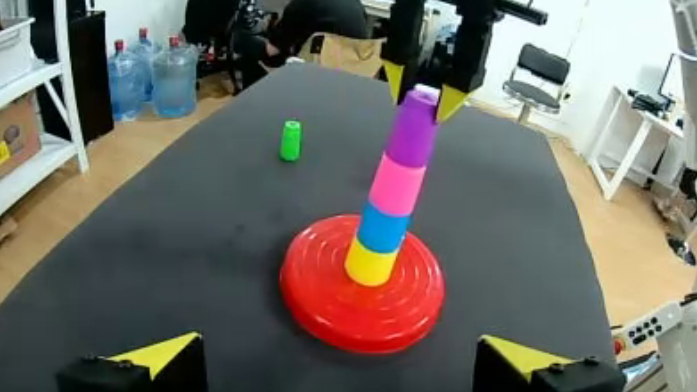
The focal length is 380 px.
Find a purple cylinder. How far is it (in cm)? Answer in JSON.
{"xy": [414, 129], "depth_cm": 27.4}
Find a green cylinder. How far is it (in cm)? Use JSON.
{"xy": [291, 132], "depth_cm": 53.5}
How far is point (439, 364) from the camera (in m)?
0.327
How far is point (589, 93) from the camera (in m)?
2.386
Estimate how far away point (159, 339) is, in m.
0.293
